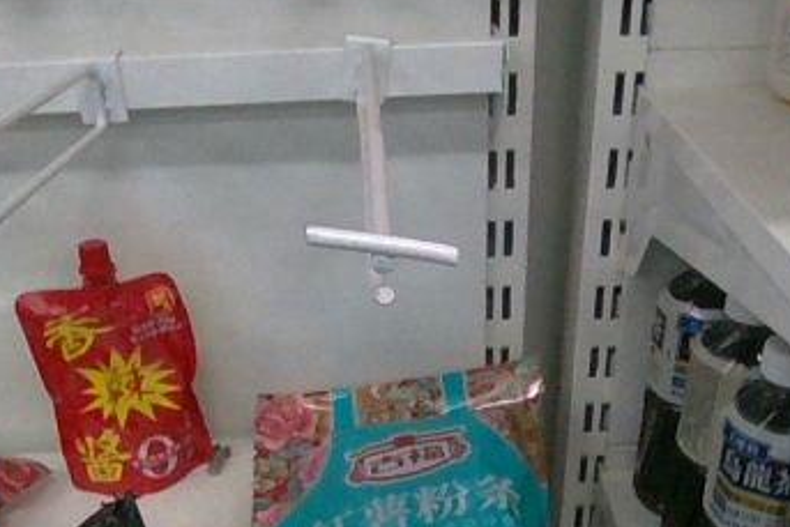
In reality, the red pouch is 0.094 m wide.
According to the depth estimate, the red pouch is 0.567 m from the camera.
